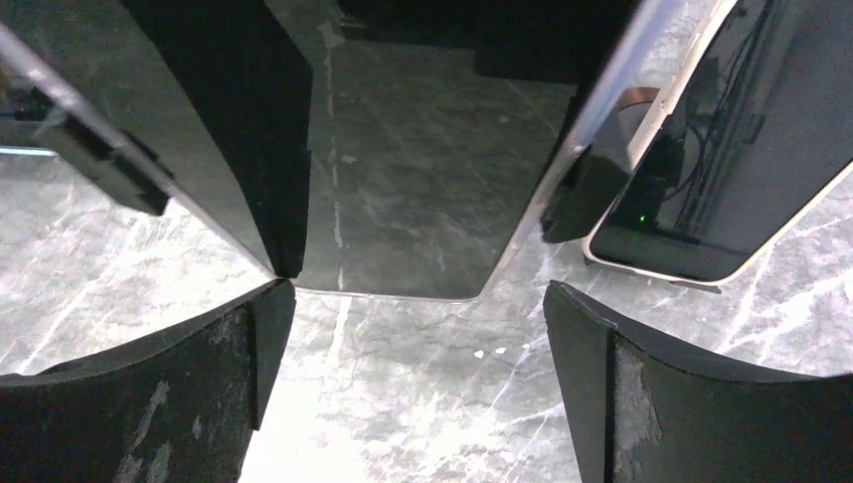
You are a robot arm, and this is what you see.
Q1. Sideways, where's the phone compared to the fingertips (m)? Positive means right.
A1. +0.118

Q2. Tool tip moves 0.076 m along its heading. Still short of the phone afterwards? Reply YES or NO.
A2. NO

